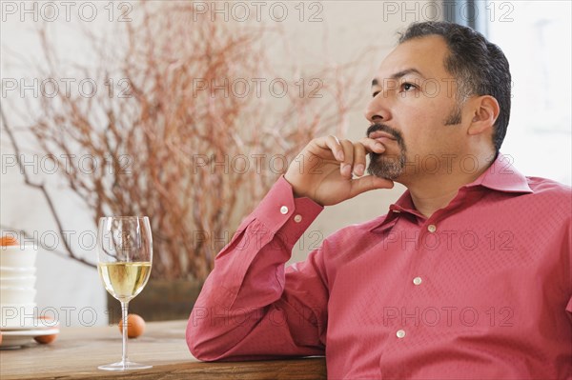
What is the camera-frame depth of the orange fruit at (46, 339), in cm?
176.4
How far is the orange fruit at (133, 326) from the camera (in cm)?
186.5
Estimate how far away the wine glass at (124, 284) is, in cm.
139.7
